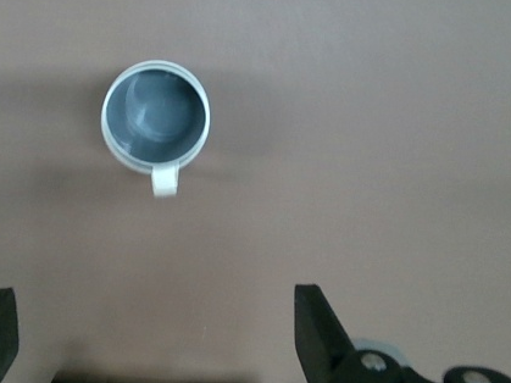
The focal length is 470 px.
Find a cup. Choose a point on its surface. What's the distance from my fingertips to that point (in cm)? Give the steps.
Where the fingertips would meet: pixel (156, 294), depth: about 16.4 cm
Cup: pixel (155, 120), depth: about 44.0 cm
Ahead = object depth - fingertip depth = 44.0 - 16.4 = 27.6 cm
Right of the fingertips: about -1.9 cm
Down from the fingertips: about -6.2 cm
Distance = sqrt(ahead^2 + right^2 + down^2) = sqrt(27.6^2 + (-1.9)^2 + (-6.2)^2) = 28.4 cm
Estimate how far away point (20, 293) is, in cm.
47.7
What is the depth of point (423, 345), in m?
0.47
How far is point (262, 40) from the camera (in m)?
0.43
